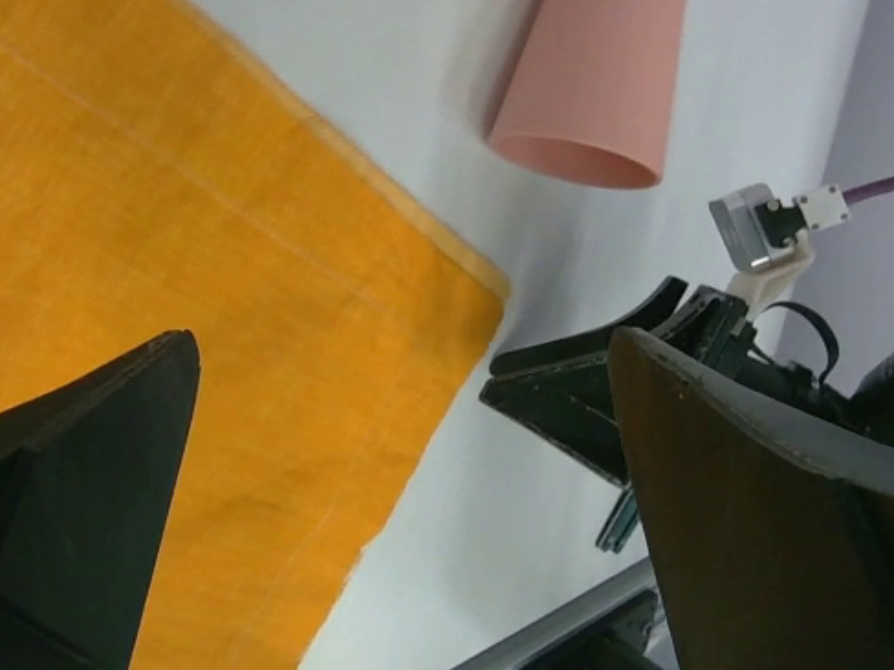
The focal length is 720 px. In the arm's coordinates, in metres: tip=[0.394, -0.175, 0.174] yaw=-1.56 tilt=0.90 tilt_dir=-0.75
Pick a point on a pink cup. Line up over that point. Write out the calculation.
Pink cup: at (583, 118)
Spot straight below the gripper: (130, 226)
Gap right in the image ≈ 0.182 m
Gap up in the image ≈ 0.033 m
Image right, in the arm's axes = (cos(yaw), sin(yaw)) = (cos(-1.56), sin(-1.56)) = (0.011, -1.000)
Image up, in the arm's axes = (-sin(yaw), cos(yaw)) = (1.000, 0.011)
Move = gap right × image right + gap up × image up = 0.182 × (0.011, -1.000) + 0.033 × (1.000, 0.011) = (0.035, -0.182) m
Goal = tip + move = (0.394, -0.175) + (0.035, -0.182) = (0.429, -0.357) m
Distance to move = √(0.035² + (-0.182)²) = 0.185 m
Lined up already (within 0.02 m)? 0.185 ≥ 0.02, so no
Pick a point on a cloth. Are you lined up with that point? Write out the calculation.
Cloth: at (54, 172)
Spot straight below the gripper: (130, 226)
Gap right in the image ≈ -0.024 m
Gap up in the image ≈ 0.022 m
Image right, in the arm's axes = (cos(yaw), sin(yaw)) = (cos(-1.56), sin(-1.56)) = (0.011, -1.000)
Image up, in the arm's axes = (-sin(yaw), cos(yaw)) = (1.000, 0.011)
Move = gap right × image right + gap up × image up = -0.024 × (0.011, -1.000) + 0.022 × (1.000, 0.011) = (0.022, 0.024) m
Goal = tip + move = (0.394, -0.175) + (0.022, 0.024) = (0.416, -0.151) m
Distance to move = √(0.022² + 0.024²) = 0.033 m
Lined up (within 0.02 m)? 0.033 ≥ 0.02, so no
